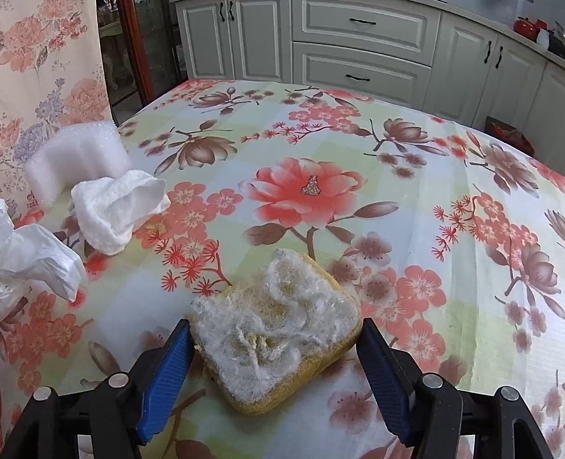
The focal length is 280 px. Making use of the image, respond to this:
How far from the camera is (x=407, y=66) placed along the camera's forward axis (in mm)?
1151

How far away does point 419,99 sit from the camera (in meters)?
1.248

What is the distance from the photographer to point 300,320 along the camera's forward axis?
10.1 centimetres

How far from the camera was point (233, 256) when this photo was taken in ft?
0.521

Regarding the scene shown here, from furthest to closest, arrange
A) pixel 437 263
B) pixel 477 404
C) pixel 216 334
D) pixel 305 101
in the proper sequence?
pixel 305 101 → pixel 437 263 → pixel 216 334 → pixel 477 404

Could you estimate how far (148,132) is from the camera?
10.53 inches

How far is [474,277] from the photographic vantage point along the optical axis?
0.143 meters

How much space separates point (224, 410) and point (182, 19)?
197.1 centimetres

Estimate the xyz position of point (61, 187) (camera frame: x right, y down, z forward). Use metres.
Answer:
(-0.211, -0.046, 0.211)

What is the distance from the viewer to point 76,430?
0.050 meters

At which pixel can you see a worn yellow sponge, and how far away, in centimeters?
[274, 332], 9.8 centimeters

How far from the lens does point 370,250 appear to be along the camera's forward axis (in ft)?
0.520

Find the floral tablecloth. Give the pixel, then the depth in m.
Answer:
(458,226), 0.170 m

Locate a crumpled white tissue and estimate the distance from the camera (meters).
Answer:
[114,212], 0.139 meters

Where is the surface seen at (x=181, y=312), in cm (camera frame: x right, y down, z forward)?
(-5.2, 4.2, 13.6)

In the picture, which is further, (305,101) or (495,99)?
(495,99)

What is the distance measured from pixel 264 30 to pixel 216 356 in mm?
1658

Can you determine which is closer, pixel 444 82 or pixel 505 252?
pixel 505 252

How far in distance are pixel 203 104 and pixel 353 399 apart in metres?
0.319

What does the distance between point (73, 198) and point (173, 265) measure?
81 mm
